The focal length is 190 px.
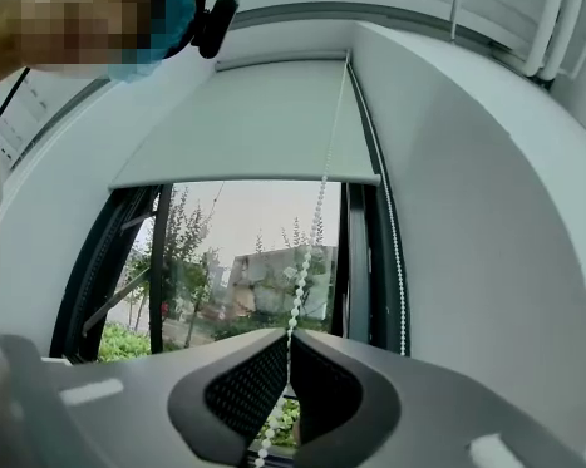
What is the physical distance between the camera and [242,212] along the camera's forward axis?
616mm

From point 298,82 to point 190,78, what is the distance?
0.52 metres

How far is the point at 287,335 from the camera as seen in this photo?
97 mm

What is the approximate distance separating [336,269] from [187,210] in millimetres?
554

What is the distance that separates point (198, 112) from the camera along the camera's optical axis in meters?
0.58

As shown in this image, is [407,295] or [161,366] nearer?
[161,366]

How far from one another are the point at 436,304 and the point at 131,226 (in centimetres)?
77.9

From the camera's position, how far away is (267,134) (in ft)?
1.49

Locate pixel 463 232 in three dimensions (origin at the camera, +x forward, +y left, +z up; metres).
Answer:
(0.143, -0.161, 0.002)

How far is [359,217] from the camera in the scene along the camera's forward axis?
1.178 feet

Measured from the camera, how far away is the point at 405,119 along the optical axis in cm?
26.8

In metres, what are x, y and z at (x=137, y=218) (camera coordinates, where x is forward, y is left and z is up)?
(0.533, 0.523, 0.054)

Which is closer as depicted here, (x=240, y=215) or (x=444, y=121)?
(x=444, y=121)

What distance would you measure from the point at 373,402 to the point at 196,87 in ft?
3.76

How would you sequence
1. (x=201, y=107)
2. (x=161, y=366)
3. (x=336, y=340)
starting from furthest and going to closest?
(x=201, y=107), (x=336, y=340), (x=161, y=366)

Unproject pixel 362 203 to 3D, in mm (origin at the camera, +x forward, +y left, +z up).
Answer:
(374, -141, 62)

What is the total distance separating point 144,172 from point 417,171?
0.64 m

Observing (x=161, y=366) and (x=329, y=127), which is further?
(x=329, y=127)

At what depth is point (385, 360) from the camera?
0.06 metres

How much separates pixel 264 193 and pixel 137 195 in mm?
432

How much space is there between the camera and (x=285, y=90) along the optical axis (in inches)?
23.23

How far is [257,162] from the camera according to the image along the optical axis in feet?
1.33

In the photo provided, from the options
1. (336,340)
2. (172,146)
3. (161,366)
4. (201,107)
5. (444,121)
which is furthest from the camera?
(201,107)
